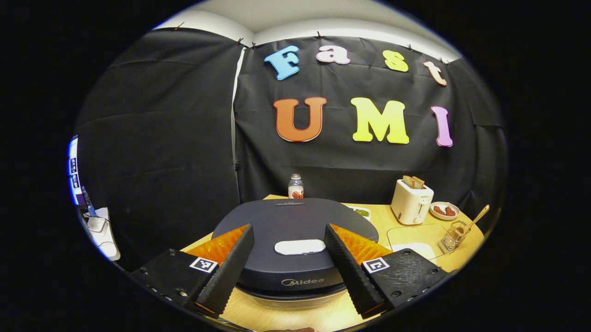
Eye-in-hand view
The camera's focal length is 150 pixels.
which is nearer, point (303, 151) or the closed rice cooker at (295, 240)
The closed rice cooker at (295, 240).
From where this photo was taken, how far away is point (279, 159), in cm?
That's 83.6 centimetres.
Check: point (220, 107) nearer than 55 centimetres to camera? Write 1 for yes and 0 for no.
0
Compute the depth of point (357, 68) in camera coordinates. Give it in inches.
Looks like 25.2 inches.
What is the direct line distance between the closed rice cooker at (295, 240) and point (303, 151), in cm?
roughly 69.7 centimetres
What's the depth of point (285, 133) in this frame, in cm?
81.1 centimetres or so.
